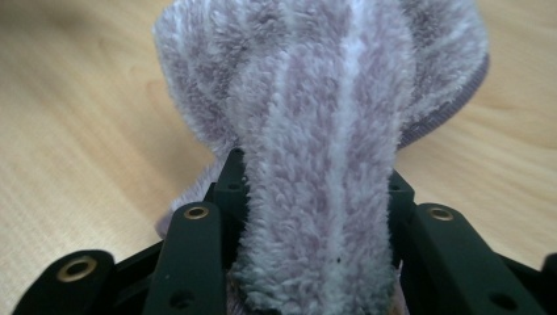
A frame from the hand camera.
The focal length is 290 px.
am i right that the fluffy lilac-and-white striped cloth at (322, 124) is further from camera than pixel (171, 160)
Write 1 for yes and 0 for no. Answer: 0
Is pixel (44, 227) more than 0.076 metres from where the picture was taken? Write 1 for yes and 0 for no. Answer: 1
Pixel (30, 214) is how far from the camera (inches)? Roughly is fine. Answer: 4 inches
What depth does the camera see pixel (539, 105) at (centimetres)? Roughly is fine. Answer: 16 centimetres
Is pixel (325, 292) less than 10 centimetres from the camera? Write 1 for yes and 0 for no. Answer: 1
